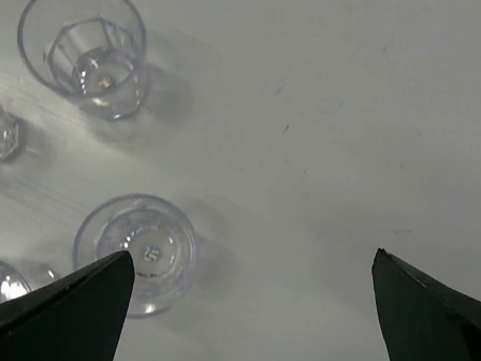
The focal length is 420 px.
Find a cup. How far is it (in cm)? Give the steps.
Location: (82, 32)
Opposite edges: (27, 3), (145, 79)
Size in the image = sqrt((145 - 27)^2 + (79 - 3)^2) = 140 px
Actual size ≈ 11.6 cm
Distance from the camera = focal length * actual size / size in the image = 420 * 11.6 / 140 = 34.8 cm
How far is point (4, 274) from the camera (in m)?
0.35
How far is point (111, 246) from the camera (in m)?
0.36
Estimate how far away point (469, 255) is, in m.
0.42
